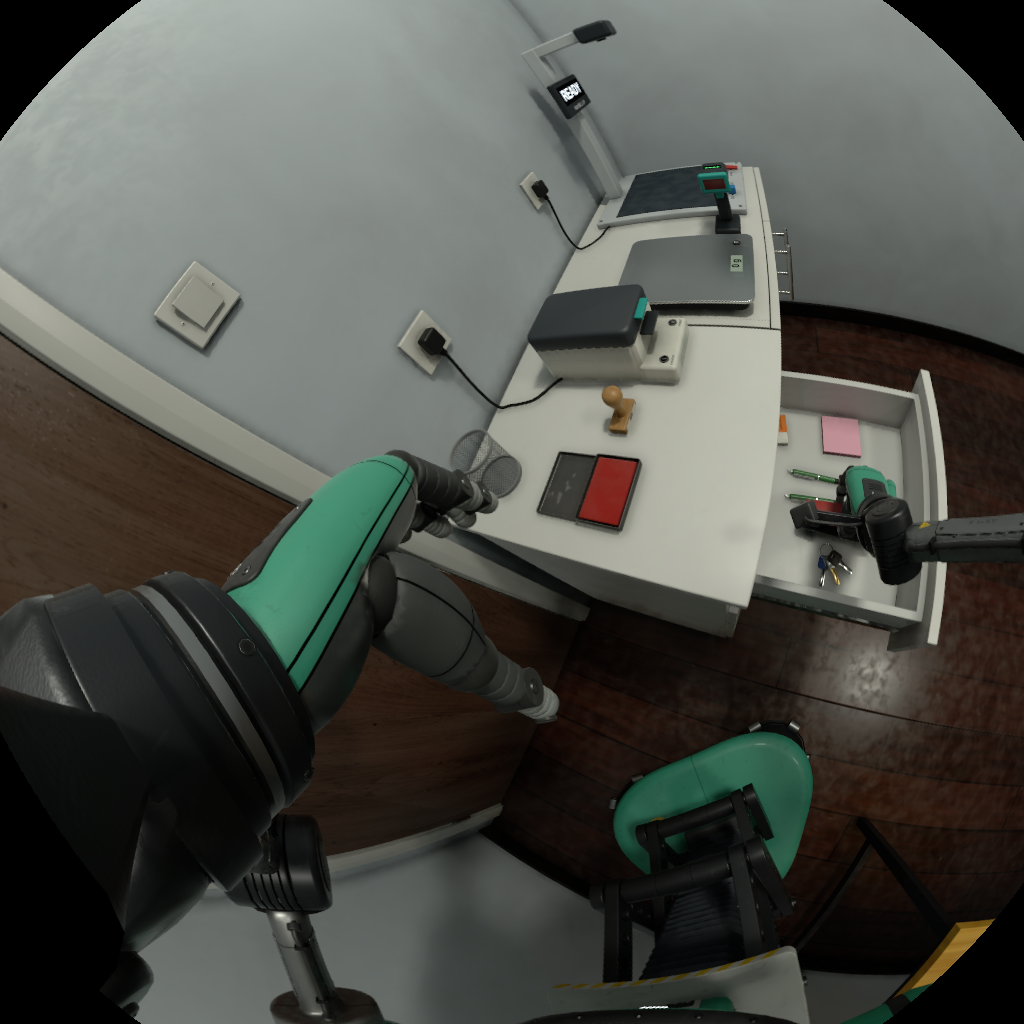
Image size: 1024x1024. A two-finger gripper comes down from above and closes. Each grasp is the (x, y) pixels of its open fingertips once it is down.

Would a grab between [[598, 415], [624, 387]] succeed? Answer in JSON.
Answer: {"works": true}

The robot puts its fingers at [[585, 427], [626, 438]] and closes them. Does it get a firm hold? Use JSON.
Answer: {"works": false, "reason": "misses"}

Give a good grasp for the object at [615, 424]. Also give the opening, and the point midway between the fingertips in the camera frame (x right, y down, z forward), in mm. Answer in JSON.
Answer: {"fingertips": [[593, 406], [639, 399]], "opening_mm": 73, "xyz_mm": [157, -164, 542]}

